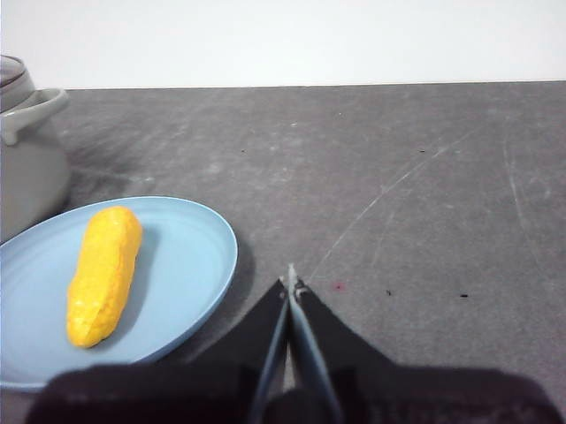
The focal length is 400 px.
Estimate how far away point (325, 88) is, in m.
0.72
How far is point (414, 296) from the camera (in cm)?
28.9
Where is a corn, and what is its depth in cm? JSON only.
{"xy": [102, 274], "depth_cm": 27.2}
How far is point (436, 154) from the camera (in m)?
0.47
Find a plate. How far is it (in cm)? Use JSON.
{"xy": [190, 265], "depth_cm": 32.2}
